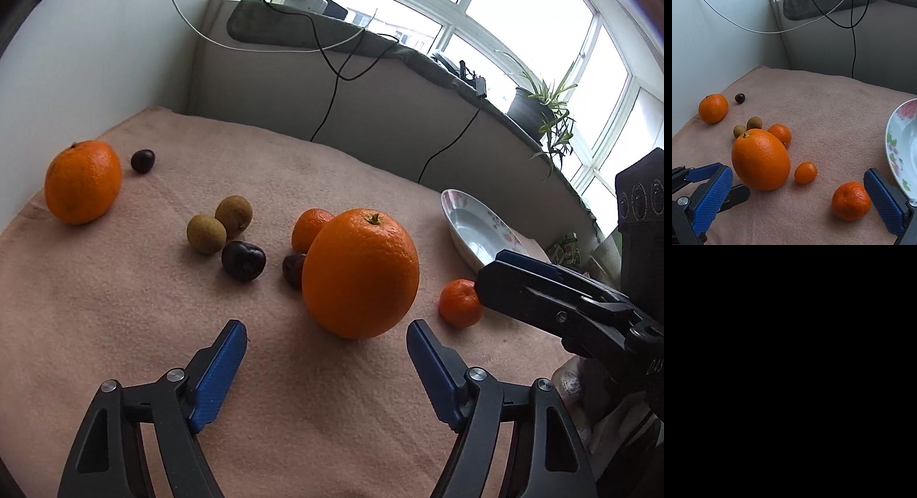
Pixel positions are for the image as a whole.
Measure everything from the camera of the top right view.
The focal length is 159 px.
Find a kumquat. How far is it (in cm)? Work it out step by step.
Location: (806, 172)
Opposite edges: (794, 178), (817, 167)
Size in pixels = sqrt((817 - 794)**2 + (178 - 167)**2) = 25 px
Actual size ~ 2.9 cm
Distance from the camera = focal length * actual size / size in pixels = 159 * 2.9 / 25 = 18.4 cm
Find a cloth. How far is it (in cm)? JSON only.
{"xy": [796, 243], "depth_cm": 13.1}
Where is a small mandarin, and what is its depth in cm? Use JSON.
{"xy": [851, 201], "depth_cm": 12.7}
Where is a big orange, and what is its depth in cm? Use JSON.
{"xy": [760, 162], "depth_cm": 15.0}
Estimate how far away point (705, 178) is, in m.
0.182
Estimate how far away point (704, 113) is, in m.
0.298
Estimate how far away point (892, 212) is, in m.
0.062
